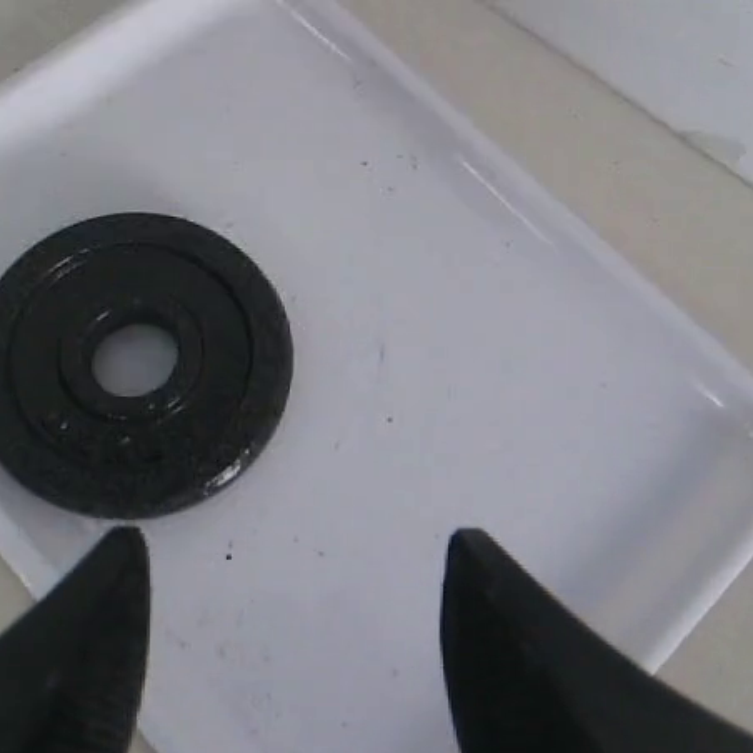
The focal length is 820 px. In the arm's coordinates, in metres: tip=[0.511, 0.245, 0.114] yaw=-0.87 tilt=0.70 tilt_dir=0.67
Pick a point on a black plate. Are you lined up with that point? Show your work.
Black plate: pixel (130, 457)
Spot straight below the gripper: (286, 618)
Offset right in the image ≈ -0.045 m
Offset up in the image ≈ 0.042 m
Image right, in the arm's axes = (cos(yaw), sin(yaw)) = (cos(-0.87), sin(-0.87)) = (0.645, -0.764)
Image up, in the arm's axes = (-sin(yaw), cos(yaw)) = (0.764, 0.645)
Move = offset right × image right + offset up × image up = -0.045 × (0.645, -0.764) + 0.042 × (0.764, 0.645) = (0.003, 0.061) m
Goal = tip + move = (0.511, 0.245) + (0.003, 0.061) = (0.514, 0.306) m
Length of the move = √(0.003² + 0.061²) = 0.061 m
Lined up (within 0.02 m)? 0.061 ≥ 0.02, so no
